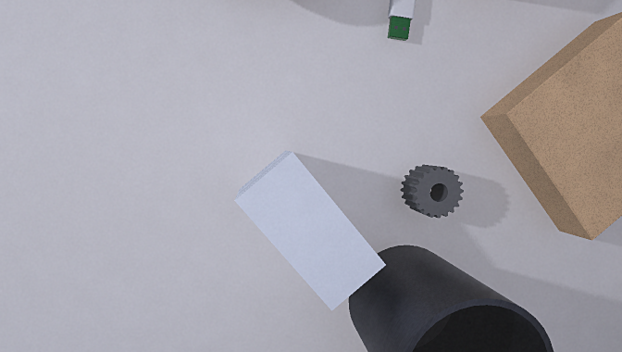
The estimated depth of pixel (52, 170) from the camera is 22 cm.
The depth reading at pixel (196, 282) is 24 cm.
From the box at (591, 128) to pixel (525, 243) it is 8 cm.
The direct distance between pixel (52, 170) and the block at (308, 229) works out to 16 cm.
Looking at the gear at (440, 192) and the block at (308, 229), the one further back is the gear.
